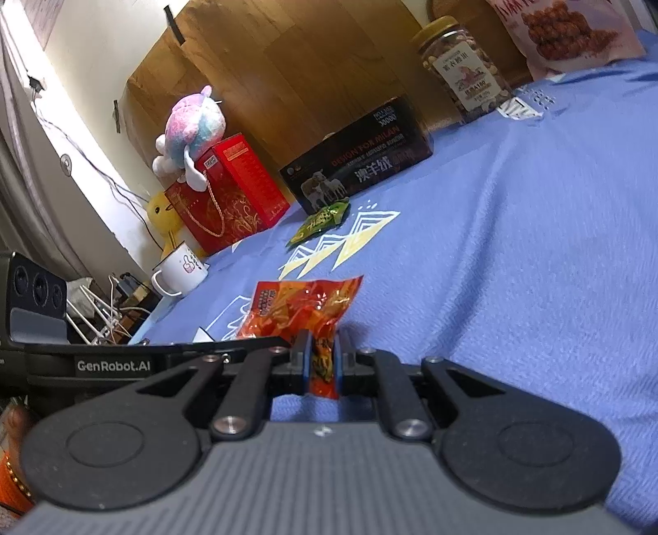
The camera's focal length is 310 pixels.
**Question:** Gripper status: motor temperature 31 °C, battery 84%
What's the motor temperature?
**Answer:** The motor temperature is 31 °C.

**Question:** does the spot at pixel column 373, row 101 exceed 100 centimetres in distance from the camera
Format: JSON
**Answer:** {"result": false}

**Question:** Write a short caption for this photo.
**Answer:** A robotic gripper reaches toward an orange snack packet on a blue cloth.

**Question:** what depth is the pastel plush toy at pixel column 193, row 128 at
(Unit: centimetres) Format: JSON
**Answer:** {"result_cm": 45.0}

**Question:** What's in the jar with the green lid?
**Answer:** The jar's lid is yellow-gold, not green, and it seems to hold nuts or similar snacks.

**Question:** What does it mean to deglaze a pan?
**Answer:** Loosening browned bits with liquid

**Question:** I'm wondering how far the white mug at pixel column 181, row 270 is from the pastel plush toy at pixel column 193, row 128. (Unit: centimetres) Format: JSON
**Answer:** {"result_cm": 24.5}

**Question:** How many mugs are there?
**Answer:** Just one

